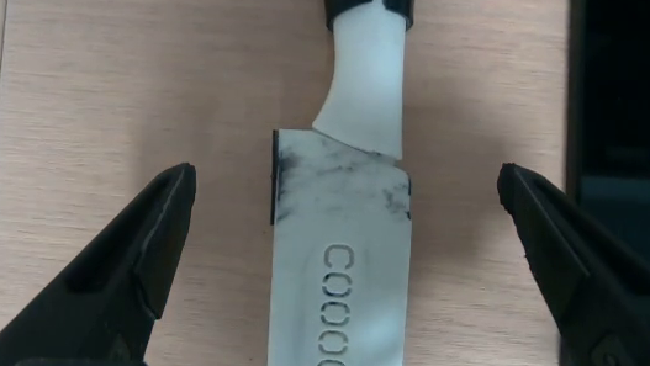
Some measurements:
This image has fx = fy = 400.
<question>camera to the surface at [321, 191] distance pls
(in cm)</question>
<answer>12.7</answer>
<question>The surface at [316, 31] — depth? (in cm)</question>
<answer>15.6</answer>
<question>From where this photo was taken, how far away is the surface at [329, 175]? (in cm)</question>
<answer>12.8</answer>
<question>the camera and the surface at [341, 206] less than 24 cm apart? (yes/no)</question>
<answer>Yes</answer>
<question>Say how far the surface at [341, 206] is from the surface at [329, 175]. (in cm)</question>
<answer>1.0</answer>
